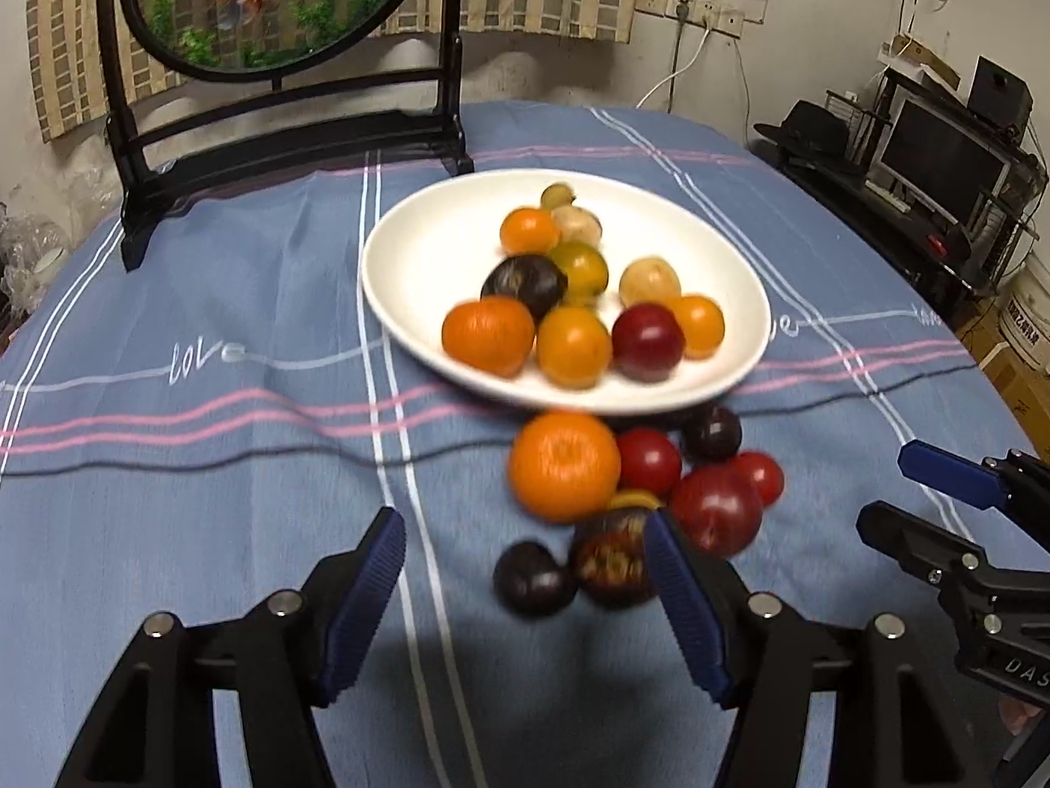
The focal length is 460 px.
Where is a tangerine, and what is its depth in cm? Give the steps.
Pixel: (566, 465)
Opposite edges: (508, 467), (620, 467)
Size in pixels = 620 - 508 = 112 px
True size ~ 4.4 cm
Depth = focal length * true size / size in pixels = 460 * 4.4 / 112 = 18.1 cm
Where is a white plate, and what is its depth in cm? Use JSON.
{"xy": [429, 256], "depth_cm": 29.2}
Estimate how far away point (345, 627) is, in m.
0.073
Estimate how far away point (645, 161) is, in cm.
43.8
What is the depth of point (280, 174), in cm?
39.9
